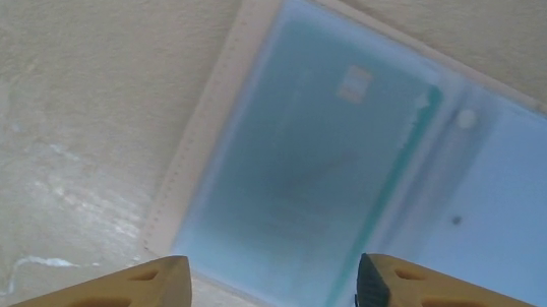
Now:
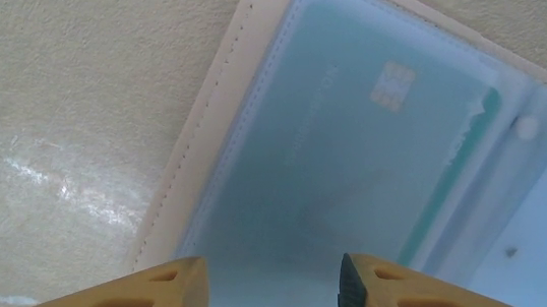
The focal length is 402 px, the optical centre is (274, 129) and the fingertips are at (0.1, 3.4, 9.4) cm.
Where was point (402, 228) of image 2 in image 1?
[366, 198]
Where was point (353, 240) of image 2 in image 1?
[327, 210]
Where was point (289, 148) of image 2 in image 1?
[273, 135]
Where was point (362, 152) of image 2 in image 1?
[330, 137]
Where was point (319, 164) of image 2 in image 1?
[297, 146]
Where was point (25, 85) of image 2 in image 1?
[68, 86]
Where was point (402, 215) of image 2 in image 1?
[365, 187]
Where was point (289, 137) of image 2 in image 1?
[273, 125]
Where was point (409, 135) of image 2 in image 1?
[368, 123]
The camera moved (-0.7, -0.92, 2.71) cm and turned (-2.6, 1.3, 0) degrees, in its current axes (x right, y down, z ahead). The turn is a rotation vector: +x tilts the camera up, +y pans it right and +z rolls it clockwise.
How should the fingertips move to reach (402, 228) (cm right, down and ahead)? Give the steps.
Match in image 1: (366, 198)
Lens distortion: small
Without the rotation = (366, 198) rotated by (2.6, -1.3, 0) degrees = (356, 179)
Shift in y = 179 - 228 = -49 px
Pixels from centre = 179 - 129 = 50 px
Depth = (focal length * move down - pixels from centre * move ahead) / shift = (402 * (-0.92) - 50 * 2.71) / (-49) = (-369.84 - 135.5) / (-49) = -505.34 / (-49) = 10.3 cm
Right of the camera = (x - centre x) * depth / focal length = (402 - 274) * 10.3 / 402 = 3.3 cm
Down from the camera = (y - centre y) * depth / focal length = (228 - 129) * 10.3 / 402 = 2.5 cm
From the fingertips = (right, down, depth) - fingertips = (3.3, 2.5, 10.3) - (0.1, 3.4, 9.4) = (3.2, -0.9, 0.9) cm
If I closed now, would that point be between the fingertips? maybe
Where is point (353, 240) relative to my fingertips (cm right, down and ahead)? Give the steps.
Match in image 1: (327, 210)
Lens distortion: small
Without the rotation = (327, 210) rotated by (2.6, -1.3, 0) degrees = (317, 191)
Shift in y = 191 - 240 = -49 px
Pixels from centre = 191 - 129 = 62 px
Depth = (focal length * move down - pixels from centre * move ahead) / shift = (402 * (-0.92) - 62 * 2.71) / (-49) = (-369.84 - 168.02) / (-49) = -537.86 / (-49) = 11.0 cm
Right of the camera = (x - centre x) * depth / focal length = (353 - 274) * 11.0 / 402 = 2.2 cm
Down from the camera = (y - centre y) * depth / focal length = (240 - 129) * 11.0 / 402 = 3.0 cm
From the fingertips = (right, down, depth) - fingertips = (2.2, 3.0, 11.0) - (0.1, 3.4, 9.4) = (2.1, -0.4, 1.6) cm
If I closed now, would that point be between the fingertips? no
